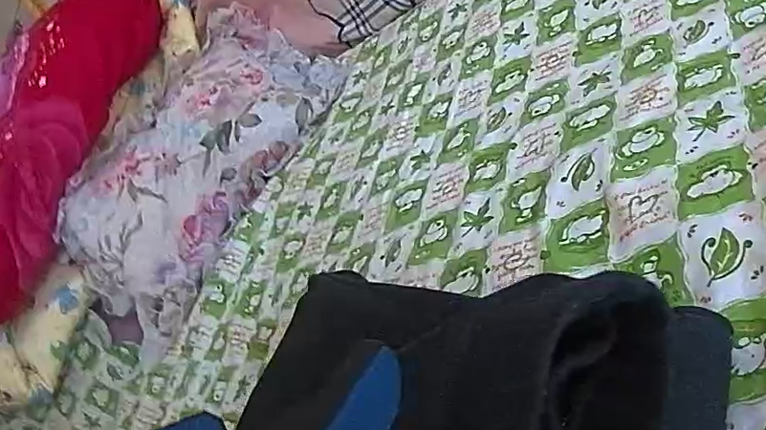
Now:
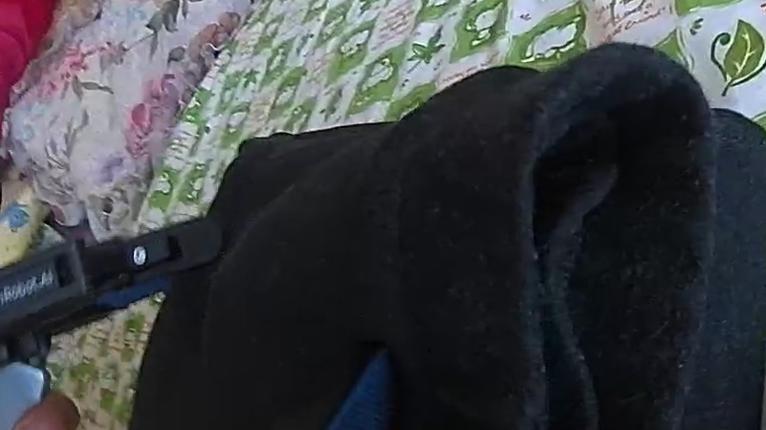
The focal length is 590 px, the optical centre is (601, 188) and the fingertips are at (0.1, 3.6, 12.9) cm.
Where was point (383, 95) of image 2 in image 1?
[440, 253]
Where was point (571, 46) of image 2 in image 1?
[598, 234]
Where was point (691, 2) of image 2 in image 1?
[689, 209]
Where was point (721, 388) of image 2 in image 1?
out of view
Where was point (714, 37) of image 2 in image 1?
[704, 241]
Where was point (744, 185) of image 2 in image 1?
[704, 359]
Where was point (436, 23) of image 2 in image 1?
[484, 195]
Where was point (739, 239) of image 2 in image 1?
[700, 393]
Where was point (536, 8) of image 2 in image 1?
[570, 197]
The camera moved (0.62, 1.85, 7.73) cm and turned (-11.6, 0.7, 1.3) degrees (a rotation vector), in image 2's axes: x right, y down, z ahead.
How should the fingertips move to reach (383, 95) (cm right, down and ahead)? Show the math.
Match in image 1: (440, 253)
Lens distortion: too large to triangulate
Depth ≈ 29.7 cm
Right of the camera ≈ -11.6 cm
Down from the camera ≈ -5.0 cm
From the fingertips = (right, down, depth) − fingertips = (-11.6, -5.0, 29.7) − (0.1, 3.6, 12.9) = (-11.7, -8.6, 16.8) cm
Would closing now pinch that exact spot? no
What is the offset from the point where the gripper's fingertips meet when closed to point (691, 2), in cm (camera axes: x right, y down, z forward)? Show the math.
Match in image 1: (689, 209)
Lens distortion: too large to triangulate
Depth ≈ 20.3 cm
Right of the camera ≈ 3.3 cm
Down from the camera ≈ -6.7 cm
From the fingertips = (right, down, depth) − fingertips = (3.3, -6.7, 20.3) − (0.1, 3.6, 12.9) = (3.2, -10.3, 7.4) cm
Would closing now pinch that exact spot? no
